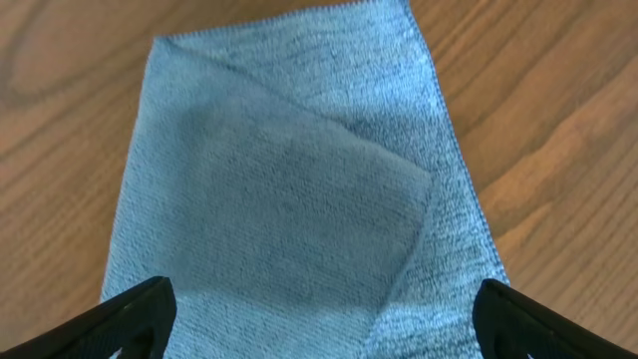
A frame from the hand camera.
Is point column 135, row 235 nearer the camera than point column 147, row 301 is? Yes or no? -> No
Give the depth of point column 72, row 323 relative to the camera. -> 6.6 cm
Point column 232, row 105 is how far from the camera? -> 16.4 cm
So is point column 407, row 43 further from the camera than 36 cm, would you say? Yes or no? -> No
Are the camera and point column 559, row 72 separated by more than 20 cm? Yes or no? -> No
